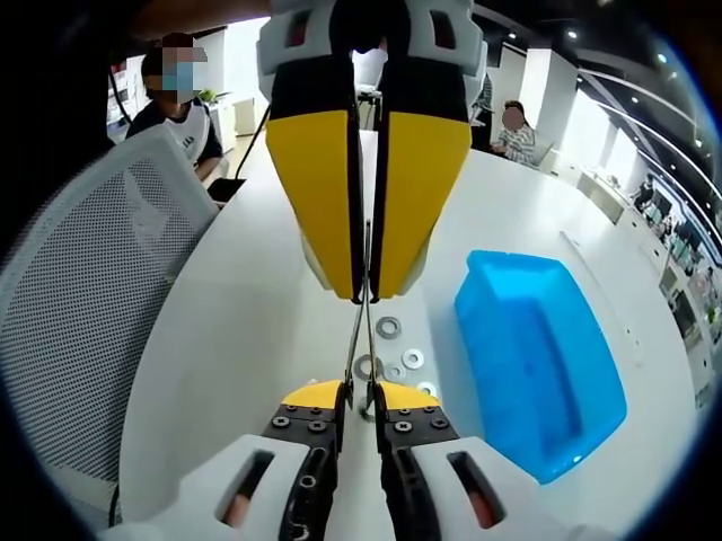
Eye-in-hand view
Depth-wise, of the table @ x=227, y=339 and pixel x=543, y=273, the nearer is the table @ x=227, y=339.
Depth-wise, of pixel x=276, y=250 and the blue container @ x=542, y=361, the nearer is the blue container @ x=542, y=361.
Depth-wise, of pixel x=496, y=408 and pixel x=164, y=325, the nearer is pixel x=496, y=408.
Depth-wise, of pixel x=244, y=95 and pixel x=370, y=454, the nearer is pixel x=370, y=454.
